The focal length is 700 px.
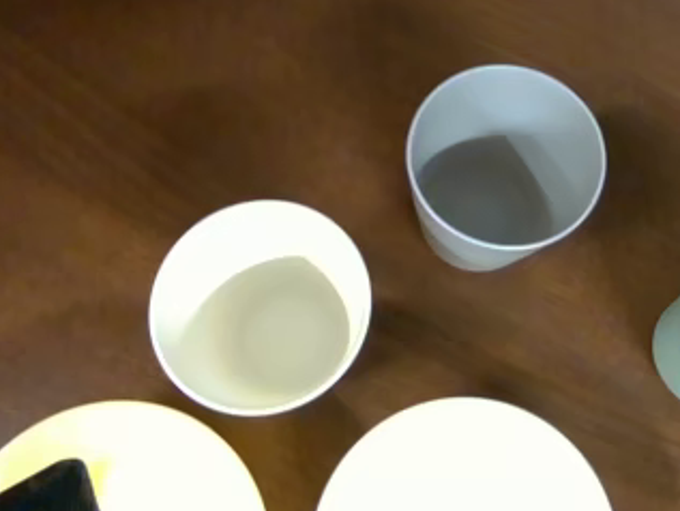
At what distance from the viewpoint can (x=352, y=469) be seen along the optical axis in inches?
10.96

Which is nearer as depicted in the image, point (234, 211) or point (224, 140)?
point (234, 211)

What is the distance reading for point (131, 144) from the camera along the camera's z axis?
1.198ft

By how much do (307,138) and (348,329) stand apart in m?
0.103

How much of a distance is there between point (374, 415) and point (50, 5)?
0.893 ft

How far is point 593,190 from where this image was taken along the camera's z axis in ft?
0.860

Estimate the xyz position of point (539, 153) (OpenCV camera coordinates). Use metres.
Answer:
(0.092, -0.047, 0.310)

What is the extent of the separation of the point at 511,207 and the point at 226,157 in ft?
0.475

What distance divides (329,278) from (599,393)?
0.140 m

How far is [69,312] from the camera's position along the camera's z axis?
34.5cm

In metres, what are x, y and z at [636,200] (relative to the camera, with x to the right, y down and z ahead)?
(0.153, -0.028, 0.343)

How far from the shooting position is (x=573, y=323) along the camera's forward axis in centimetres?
32.9

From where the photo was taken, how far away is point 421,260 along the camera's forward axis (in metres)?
0.341

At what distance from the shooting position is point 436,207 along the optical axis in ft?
1.117

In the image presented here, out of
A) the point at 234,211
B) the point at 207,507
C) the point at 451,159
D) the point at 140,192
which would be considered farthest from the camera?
the point at 140,192

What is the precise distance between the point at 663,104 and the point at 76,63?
310 mm

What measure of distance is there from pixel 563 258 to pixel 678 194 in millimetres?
73

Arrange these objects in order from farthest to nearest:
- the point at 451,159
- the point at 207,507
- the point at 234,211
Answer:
the point at 451,159, the point at 207,507, the point at 234,211

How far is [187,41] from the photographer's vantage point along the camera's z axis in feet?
1.242

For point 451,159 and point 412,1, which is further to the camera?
point 412,1

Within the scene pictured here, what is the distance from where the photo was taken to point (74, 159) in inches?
14.35

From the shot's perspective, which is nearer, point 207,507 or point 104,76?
point 207,507

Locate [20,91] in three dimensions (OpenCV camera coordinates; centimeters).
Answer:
(-15.9, -8.3, 37.5)
